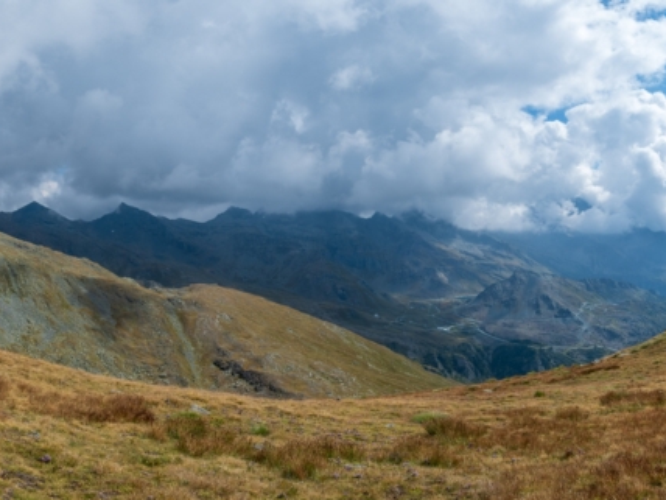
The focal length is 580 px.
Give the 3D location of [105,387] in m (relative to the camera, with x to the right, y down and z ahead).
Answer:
(-12.42, 7.43, 29.74)

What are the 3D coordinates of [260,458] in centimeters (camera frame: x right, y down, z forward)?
(-251, 697, 1916)

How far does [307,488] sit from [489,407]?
867 inches

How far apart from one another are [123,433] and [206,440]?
3.15m

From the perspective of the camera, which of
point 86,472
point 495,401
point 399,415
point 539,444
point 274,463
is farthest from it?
point 495,401

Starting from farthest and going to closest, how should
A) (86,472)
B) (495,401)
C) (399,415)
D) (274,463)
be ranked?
(495,401)
(399,415)
(274,463)
(86,472)

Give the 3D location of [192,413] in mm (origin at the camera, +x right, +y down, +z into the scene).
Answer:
(-6227, 7118, 24505)

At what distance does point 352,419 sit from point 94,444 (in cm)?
1422

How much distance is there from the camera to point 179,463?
697 inches

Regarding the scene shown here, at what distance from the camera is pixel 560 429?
25.5 meters

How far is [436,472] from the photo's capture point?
1832 cm

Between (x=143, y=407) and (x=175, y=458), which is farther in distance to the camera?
(x=143, y=407)

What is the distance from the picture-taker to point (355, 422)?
28303mm

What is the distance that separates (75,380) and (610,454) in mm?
24410

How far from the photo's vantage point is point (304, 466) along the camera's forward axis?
18.1 m

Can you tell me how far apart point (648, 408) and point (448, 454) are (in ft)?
47.0

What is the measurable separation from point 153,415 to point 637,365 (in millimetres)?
48798

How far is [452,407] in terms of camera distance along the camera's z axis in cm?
3683

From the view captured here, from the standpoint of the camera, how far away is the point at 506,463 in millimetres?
19466

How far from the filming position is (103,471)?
15702 millimetres

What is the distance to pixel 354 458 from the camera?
787 inches

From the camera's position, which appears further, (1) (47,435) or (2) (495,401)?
(2) (495,401)

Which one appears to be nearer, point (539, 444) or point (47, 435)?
point (47, 435)
